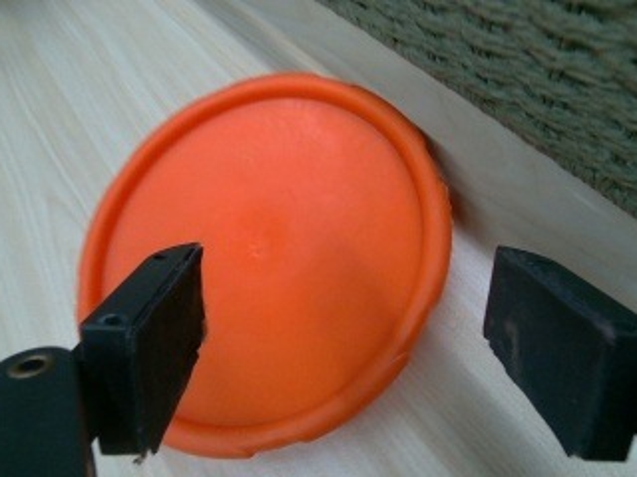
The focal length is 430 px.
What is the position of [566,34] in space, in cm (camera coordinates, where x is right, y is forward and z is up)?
(6.6, 11.7, 5.4)

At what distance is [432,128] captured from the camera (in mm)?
176

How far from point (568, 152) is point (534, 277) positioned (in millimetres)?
85

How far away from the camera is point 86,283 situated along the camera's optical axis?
178 millimetres

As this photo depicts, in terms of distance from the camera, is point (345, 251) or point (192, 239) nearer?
point (345, 251)

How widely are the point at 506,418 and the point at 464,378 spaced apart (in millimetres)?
16

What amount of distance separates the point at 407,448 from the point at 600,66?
0.123m

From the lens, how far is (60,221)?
22.3 cm

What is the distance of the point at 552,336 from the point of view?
0.078 metres

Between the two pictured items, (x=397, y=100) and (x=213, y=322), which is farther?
(x=397, y=100)

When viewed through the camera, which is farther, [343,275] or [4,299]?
[4,299]

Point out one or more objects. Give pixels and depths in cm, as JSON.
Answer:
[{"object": "basket", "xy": [578, 98], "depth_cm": 12.8}, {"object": "disc", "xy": [279, 247], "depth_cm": 16.9}]

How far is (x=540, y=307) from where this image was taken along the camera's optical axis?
8.1 centimetres

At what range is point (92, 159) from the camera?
0.764ft

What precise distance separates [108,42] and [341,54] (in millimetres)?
163

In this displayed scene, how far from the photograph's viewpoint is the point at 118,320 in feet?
0.217

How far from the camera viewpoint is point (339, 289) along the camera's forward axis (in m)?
0.152

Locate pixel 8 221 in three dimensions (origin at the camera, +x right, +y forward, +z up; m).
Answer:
(-0.174, 0.236, 0.010)
